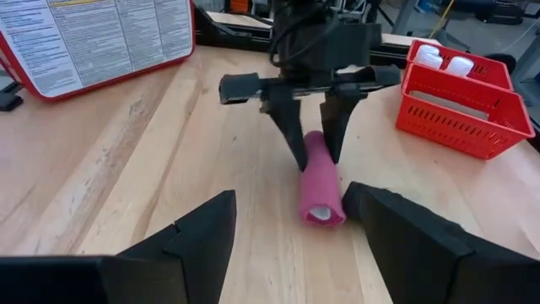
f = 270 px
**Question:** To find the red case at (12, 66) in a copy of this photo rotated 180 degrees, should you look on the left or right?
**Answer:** right

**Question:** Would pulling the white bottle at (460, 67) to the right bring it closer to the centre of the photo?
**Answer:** no

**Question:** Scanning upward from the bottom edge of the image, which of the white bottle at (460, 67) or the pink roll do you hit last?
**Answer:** the white bottle

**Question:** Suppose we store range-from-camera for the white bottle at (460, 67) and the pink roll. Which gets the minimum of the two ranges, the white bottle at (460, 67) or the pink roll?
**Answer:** the pink roll

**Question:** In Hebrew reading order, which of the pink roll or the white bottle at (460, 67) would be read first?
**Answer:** the white bottle

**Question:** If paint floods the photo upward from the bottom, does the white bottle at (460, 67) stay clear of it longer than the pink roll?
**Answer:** yes

